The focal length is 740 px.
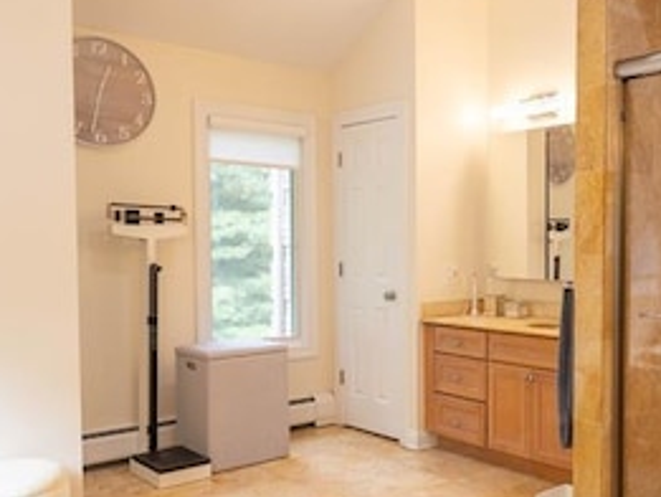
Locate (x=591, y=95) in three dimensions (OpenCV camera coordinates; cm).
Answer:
(97, -57, 263)

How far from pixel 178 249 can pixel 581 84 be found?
2900 mm

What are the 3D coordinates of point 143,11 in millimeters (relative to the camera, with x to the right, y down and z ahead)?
(-997, -1326, 4537)

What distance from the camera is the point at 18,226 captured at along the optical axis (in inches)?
126

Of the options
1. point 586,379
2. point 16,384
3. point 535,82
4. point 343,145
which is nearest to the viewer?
point 586,379

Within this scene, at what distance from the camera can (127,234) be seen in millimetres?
4389

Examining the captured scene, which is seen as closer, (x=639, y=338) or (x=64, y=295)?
(x=639, y=338)

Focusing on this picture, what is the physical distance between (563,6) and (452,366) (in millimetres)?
2236

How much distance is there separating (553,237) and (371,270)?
1278 millimetres

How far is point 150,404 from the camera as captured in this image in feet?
14.7

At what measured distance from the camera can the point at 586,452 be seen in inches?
104

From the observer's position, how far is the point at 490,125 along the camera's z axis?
15.6ft

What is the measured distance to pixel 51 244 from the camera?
3.26 metres

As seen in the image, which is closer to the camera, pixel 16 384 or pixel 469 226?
pixel 16 384

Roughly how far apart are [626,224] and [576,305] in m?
0.37

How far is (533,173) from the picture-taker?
14.4 ft

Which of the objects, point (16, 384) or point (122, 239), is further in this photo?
point (122, 239)

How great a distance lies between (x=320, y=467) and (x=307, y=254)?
1554 mm

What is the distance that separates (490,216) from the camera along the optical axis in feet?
15.6

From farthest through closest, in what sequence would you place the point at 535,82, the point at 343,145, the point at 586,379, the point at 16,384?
the point at 343,145 > the point at 535,82 > the point at 16,384 > the point at 586,379

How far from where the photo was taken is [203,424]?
4353 mm

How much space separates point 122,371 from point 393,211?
1.86m

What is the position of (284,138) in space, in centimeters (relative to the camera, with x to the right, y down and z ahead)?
(-26, -75, 526)
